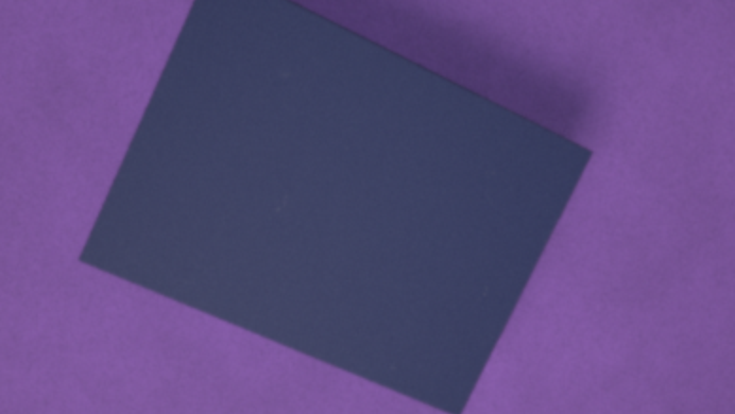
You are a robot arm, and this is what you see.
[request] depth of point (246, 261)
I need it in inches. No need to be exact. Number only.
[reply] 13
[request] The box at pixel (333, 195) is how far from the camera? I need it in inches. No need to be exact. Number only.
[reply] 13
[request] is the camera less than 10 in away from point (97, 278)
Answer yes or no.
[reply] No
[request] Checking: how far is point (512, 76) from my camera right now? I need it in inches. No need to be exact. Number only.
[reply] 15
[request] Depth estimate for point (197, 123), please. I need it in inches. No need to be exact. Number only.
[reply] 13
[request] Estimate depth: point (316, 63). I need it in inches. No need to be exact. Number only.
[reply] 13
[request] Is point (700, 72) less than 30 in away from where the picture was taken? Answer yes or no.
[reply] Yes
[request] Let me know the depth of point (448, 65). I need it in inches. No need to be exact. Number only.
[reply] 14
